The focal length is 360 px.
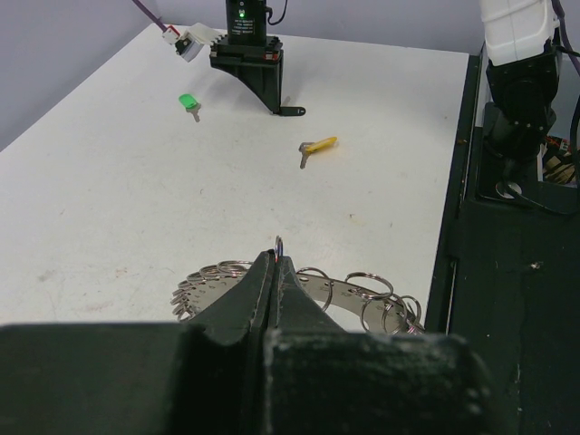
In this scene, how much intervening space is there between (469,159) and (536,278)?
183mm

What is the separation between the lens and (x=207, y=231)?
1.492ft

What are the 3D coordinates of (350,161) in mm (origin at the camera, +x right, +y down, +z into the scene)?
(88, -84, 504)

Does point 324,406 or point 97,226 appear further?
point 97,226

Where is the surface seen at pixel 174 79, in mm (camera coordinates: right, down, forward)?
(-216, -271, 674)

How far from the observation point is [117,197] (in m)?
0.505

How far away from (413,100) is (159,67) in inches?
19.38

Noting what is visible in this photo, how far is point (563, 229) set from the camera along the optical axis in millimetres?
408

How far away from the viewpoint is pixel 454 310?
0.368 m

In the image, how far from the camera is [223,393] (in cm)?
5.4

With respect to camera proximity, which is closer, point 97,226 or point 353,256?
point 353,256

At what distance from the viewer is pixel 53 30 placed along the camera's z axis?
63.3 centimetres

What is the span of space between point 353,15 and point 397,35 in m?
0.096

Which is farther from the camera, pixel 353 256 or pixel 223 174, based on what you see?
pixel 223 174

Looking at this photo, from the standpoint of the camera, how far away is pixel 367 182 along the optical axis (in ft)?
1.569

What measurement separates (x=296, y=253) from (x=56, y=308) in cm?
28.6

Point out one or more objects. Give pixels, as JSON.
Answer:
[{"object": "keyring", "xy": [363, 291]}]

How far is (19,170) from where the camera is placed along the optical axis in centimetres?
55.5
